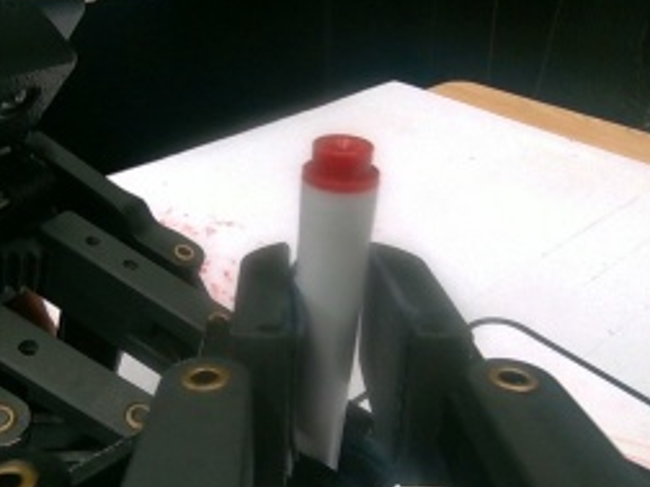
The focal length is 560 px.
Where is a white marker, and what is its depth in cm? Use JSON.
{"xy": [339, 173], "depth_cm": 8.2}
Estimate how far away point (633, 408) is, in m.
0.23
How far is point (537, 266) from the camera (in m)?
0.32
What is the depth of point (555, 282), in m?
0.30
